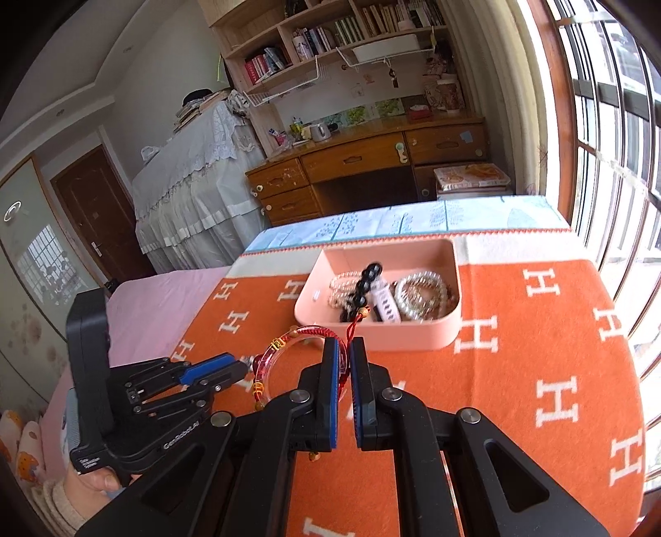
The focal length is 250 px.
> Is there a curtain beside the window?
Yes, there is.
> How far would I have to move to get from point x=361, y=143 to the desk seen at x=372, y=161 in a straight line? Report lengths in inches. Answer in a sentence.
As the crow flies, point x=361, y=143 to the desk seen at x=372, y=161 is 3.8 inches.
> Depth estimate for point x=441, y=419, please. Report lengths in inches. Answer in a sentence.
The camera sees point x=441, y=419 at a depth of 2.6 inches.
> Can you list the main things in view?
Gripper, bracelets, pink bin, orange cloth, wooden desk, books, curtain, window, door
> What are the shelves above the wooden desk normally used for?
Holding books and small items
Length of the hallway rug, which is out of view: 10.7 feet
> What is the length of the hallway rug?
10.7 feet
